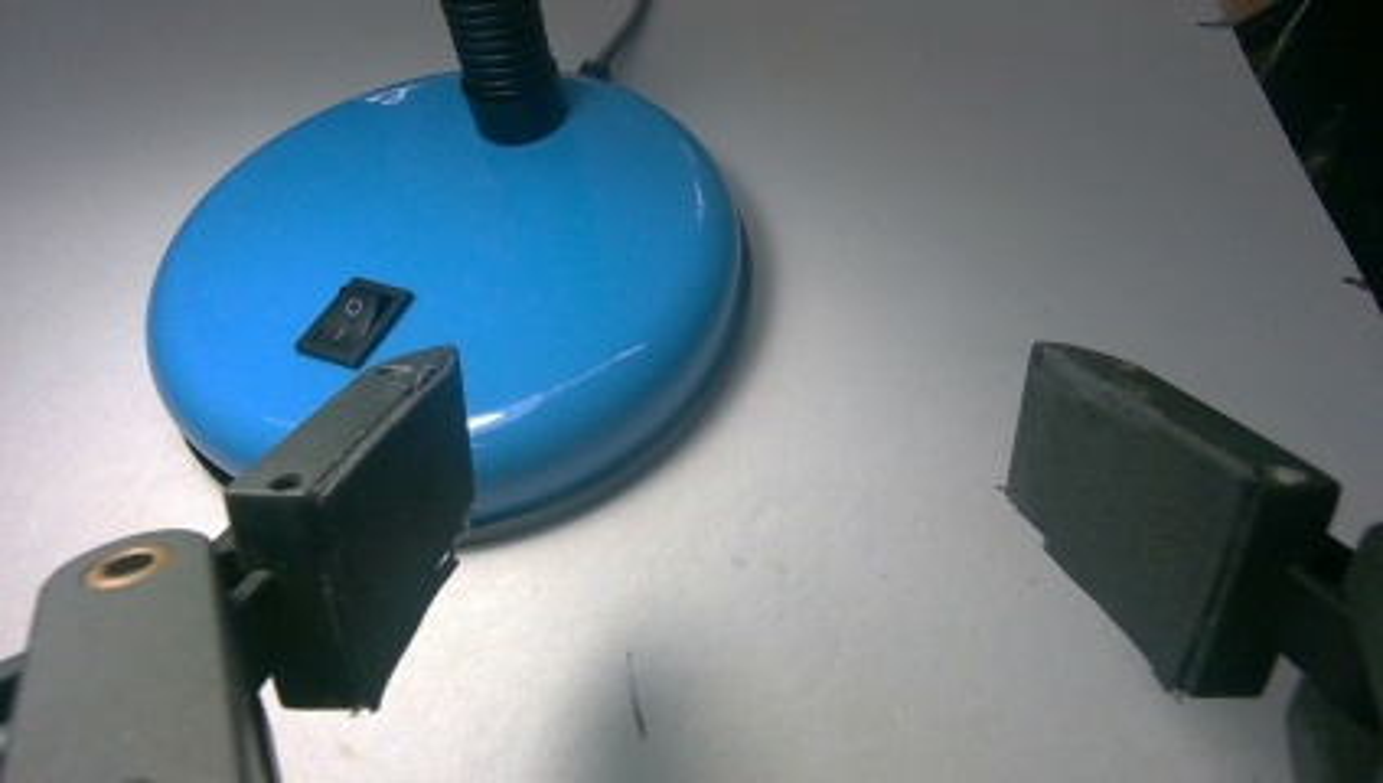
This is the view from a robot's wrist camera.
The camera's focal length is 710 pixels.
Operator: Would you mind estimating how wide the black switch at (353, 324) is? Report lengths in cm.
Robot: ~2.0 centimeters.
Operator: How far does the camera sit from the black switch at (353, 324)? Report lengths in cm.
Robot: ~14.3 centimeters.
